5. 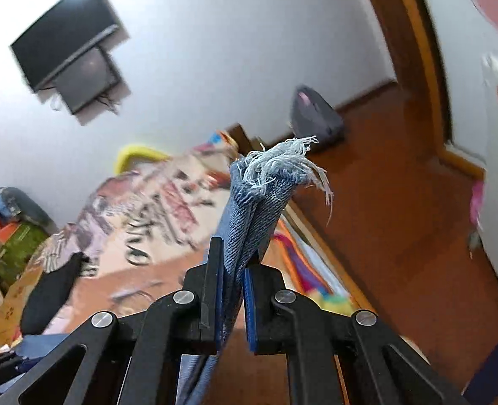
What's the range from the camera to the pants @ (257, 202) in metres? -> 0.105 metres.
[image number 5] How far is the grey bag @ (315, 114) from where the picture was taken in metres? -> 1.483 metres.
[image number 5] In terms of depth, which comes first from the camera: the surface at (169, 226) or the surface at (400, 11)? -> The surface at (169, 226).
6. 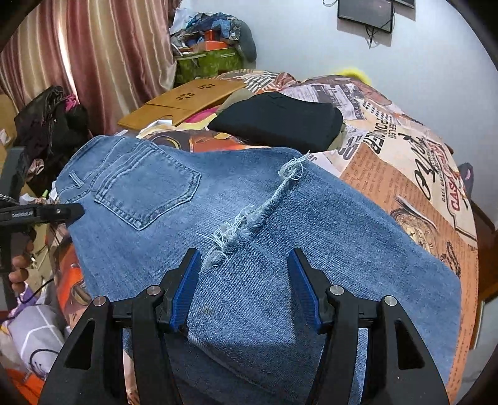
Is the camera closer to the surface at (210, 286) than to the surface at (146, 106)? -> Yep.
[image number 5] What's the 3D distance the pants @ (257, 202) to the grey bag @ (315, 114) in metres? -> 1.530 metres.
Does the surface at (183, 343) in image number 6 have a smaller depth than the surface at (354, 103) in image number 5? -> Yep.
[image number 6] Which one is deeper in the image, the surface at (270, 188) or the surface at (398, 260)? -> The surface at (270, 188).
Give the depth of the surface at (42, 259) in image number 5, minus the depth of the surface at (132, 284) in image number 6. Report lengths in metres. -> 0.869 metres.
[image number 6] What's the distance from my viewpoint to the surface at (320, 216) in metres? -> 0.134 metres.
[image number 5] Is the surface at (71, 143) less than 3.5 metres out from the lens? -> Yep.
